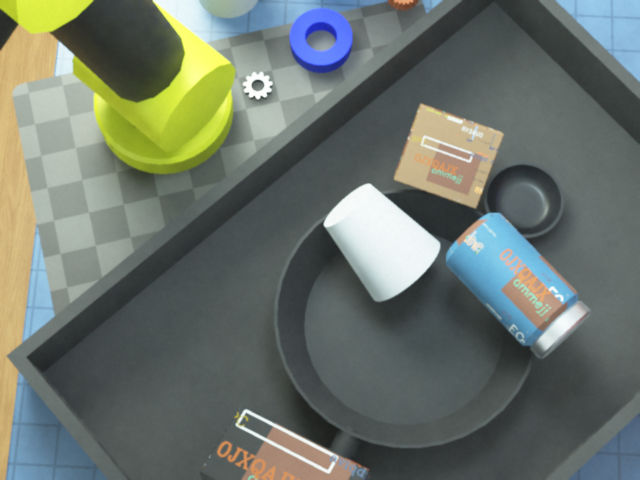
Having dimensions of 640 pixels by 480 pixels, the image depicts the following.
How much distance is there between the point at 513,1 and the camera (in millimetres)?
1276

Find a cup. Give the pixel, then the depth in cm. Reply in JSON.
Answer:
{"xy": [380, 242], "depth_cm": 114.6}

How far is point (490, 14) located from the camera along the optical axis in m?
1.307

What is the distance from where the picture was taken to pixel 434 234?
1235 millimetres

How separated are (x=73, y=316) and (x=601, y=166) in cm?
52.2

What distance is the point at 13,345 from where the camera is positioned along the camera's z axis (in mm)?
1847

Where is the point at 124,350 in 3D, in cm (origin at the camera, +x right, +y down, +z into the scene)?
(-18.2, 10.3, 120.8)

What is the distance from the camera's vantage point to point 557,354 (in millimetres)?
1207

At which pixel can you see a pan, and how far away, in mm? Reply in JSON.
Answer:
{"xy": [396, 345], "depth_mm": 1205}

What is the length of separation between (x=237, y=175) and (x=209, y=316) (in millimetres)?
138

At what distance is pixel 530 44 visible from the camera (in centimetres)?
129.8

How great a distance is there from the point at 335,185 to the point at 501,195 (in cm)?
16.0

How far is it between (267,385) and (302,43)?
0.339 m

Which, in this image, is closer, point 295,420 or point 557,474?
point 557,474

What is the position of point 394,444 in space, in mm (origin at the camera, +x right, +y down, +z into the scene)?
(65, 179, 1138)

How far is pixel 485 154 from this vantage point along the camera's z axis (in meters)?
1.173

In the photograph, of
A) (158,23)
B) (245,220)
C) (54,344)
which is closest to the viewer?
(158,23)

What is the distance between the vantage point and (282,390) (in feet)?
3.928

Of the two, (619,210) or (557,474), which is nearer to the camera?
(557,474)
